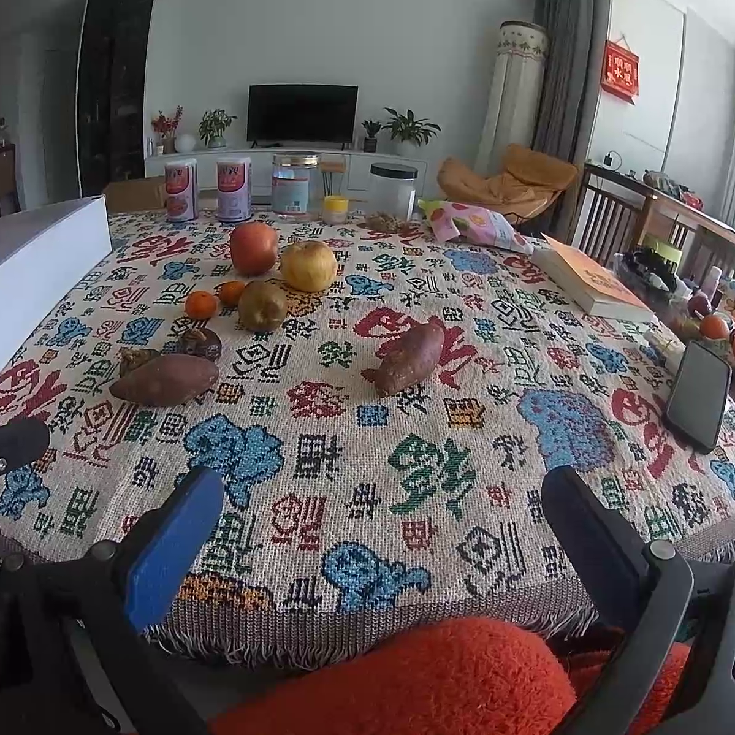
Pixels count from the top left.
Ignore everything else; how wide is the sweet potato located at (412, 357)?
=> 4.0cm.
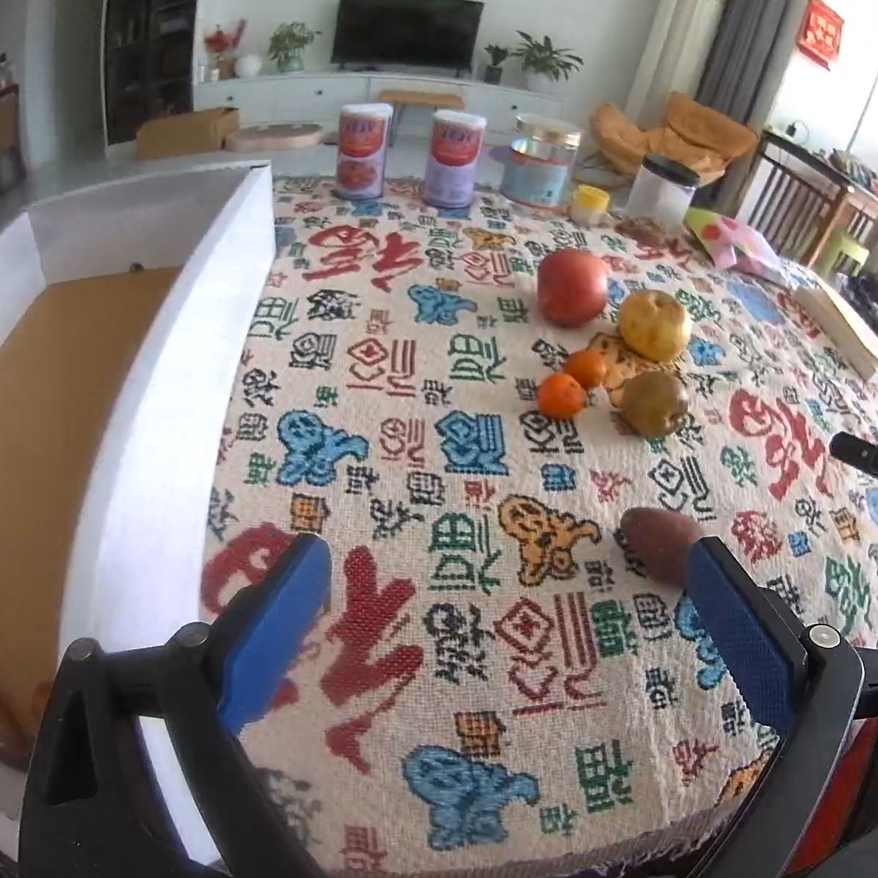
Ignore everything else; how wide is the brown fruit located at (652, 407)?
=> 4.9cm.
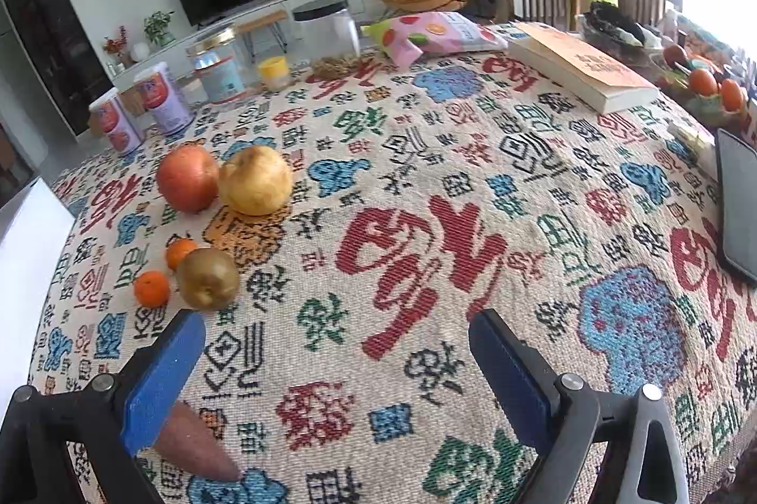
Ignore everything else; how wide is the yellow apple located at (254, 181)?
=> 6.5cm.
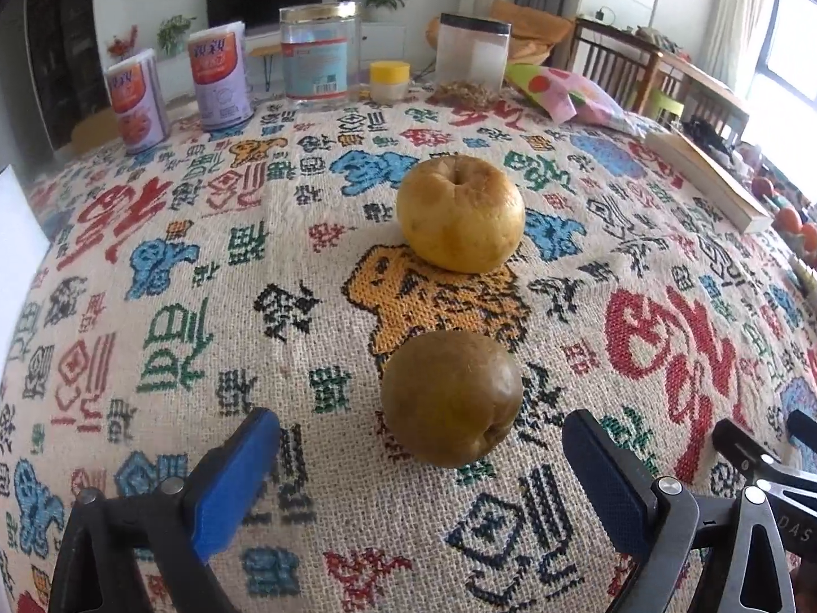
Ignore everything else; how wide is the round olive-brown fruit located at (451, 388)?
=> 4.6cm.
